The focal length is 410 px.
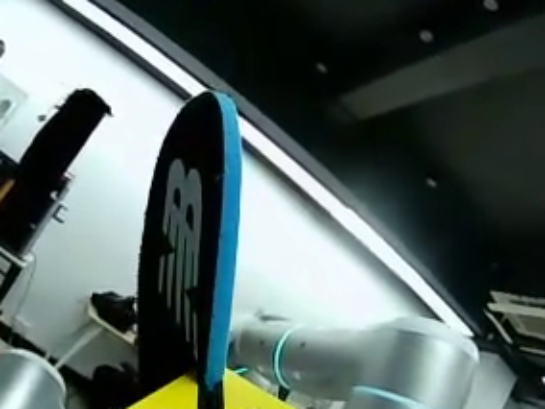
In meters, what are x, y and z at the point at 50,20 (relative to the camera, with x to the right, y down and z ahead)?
(-1.804, -1.591, 2.790)

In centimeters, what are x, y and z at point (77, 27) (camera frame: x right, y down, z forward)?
(-158.3, -151.5, 289.4)

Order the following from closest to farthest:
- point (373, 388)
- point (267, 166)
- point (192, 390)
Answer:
point (192, 390), point (373, 388), point (267, 166)

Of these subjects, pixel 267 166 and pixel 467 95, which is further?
pixel 267 166

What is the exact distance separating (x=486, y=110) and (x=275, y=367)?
2.67 m

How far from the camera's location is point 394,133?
11.139 ft

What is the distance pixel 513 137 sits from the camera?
100.33 inches

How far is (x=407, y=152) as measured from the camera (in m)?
3.51

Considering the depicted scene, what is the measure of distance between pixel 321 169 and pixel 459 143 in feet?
3.87

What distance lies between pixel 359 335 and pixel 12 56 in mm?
3372

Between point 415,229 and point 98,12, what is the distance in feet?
11.01

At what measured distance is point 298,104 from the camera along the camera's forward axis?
3291 millimetres

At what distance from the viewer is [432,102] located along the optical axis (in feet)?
9.23

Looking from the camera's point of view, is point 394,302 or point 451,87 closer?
point 451,87

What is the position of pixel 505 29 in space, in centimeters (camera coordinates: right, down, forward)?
(116.0, -83.7, 160.3)

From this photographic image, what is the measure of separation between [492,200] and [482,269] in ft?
4.03

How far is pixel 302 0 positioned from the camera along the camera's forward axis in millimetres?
2658

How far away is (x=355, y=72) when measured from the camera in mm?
2912

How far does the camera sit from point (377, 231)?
11.522 ft

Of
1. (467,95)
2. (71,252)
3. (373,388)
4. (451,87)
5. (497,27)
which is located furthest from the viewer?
(71,252)

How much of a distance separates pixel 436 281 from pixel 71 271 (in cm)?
335.6

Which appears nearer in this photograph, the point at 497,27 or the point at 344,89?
the point at 497,27

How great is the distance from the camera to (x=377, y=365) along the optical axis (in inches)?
14.47
